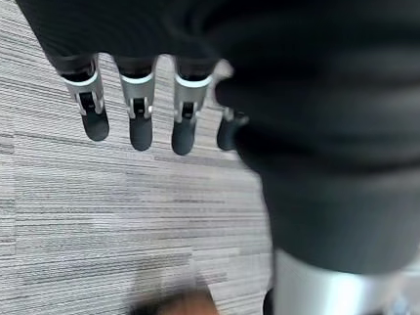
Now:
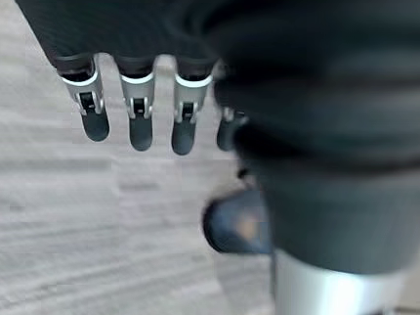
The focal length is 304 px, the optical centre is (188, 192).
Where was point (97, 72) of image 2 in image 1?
on the gripper
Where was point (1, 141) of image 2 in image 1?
[117, 260]
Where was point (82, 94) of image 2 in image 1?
on the gripper
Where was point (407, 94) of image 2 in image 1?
on the gripper
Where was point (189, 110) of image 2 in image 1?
on the gripper
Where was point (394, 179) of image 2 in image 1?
on the gripper
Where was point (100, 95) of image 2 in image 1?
on the gripper
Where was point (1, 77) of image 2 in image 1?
[117, 202]
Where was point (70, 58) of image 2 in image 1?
on the gripper
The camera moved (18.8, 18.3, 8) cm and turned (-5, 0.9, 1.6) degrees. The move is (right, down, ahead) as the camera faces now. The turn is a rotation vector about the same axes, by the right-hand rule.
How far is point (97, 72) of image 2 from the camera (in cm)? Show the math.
Match in image 1: it moves with the camera, so can't triangulate
Estimated depth ~ 13.4 cm
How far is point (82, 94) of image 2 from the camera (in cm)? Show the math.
Match in image 1: it moves with the camera, so can't triangulate
Estimated depth ~ 14.7 cm
